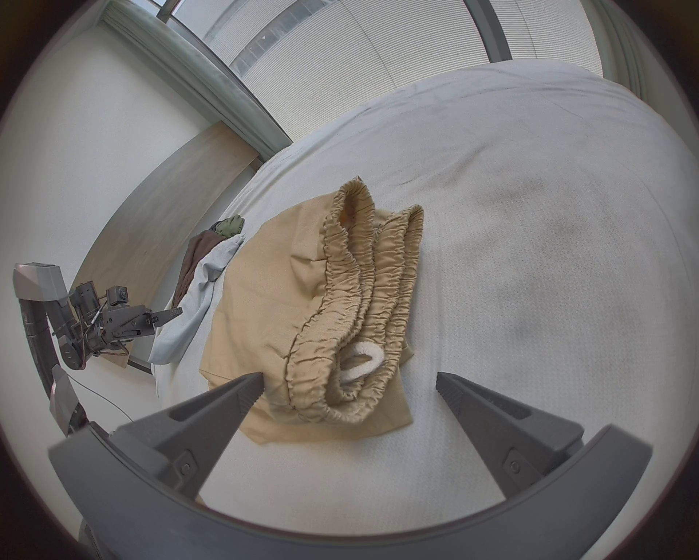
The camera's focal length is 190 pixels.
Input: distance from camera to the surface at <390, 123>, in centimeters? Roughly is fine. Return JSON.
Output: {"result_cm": 34}
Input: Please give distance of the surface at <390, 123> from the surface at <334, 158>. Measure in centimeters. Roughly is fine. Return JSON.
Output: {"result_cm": 15}
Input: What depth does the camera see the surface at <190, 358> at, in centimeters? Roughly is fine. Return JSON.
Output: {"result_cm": 29}
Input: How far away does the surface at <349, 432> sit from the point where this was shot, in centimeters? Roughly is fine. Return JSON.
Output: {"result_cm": 10}
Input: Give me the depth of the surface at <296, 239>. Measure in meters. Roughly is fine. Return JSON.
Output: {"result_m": 0.17}
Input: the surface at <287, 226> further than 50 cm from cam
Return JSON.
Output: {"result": false}
